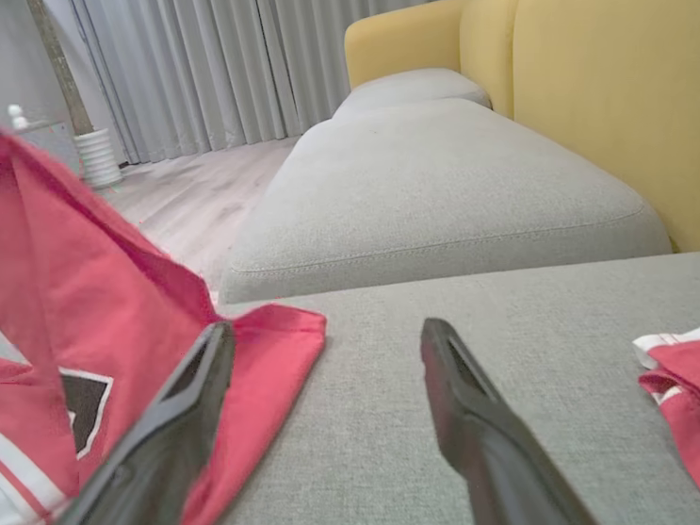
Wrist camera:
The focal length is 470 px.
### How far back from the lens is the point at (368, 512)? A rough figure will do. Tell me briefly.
Depth: 0.2 meters.

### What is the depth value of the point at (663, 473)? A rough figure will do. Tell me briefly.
0.2 meters or so.

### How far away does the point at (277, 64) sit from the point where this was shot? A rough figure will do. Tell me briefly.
I'd estimate 3.4 meters.

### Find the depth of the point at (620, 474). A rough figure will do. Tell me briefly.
Close to 0.2 meters.

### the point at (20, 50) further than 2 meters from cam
yep

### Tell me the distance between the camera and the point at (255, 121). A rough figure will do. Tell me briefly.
That's 3.6 meters.

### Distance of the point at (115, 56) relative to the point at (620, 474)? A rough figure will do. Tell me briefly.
Approximately 4.1 meters.

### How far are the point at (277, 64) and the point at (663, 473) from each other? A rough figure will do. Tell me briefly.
roughly 3.6 meters

